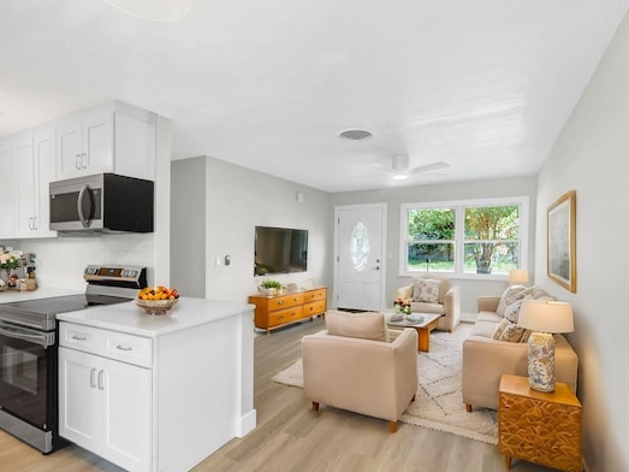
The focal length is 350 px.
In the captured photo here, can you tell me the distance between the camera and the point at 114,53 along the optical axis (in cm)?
205

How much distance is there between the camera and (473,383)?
2.77 metres

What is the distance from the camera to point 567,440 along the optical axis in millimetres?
1966

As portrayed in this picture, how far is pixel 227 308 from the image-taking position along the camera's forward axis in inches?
97.9

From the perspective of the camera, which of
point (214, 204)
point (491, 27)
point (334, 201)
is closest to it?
point (491, 27)

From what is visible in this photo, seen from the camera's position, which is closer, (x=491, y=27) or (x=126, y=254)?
(x=491, y=27)

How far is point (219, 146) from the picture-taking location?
4.06 meters

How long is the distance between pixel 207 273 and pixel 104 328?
237cm

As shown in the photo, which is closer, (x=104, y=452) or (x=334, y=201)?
(x=104, y=452)

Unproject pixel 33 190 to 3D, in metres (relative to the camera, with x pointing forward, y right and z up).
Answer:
(3.37, -2.67, 0.43)

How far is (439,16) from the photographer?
164 cm

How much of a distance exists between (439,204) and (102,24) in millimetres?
5710

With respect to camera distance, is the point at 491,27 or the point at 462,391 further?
the point at 462,391

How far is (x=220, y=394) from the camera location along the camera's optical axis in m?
2.41

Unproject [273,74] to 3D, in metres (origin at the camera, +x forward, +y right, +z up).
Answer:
(2.27, -0.27, 1.06)

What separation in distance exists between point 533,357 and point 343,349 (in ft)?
4.24

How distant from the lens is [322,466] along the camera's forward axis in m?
2.24

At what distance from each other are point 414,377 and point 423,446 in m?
0.58

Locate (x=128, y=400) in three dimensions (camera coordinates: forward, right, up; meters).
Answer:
(2.06, -1.08, -0.95)

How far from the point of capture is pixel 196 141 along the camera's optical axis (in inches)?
152

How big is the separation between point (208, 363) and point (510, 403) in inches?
75.9

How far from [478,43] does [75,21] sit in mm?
2099

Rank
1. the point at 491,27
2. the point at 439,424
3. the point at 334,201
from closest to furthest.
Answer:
the point at 491,27, the point at 439,424, the point at 334,201
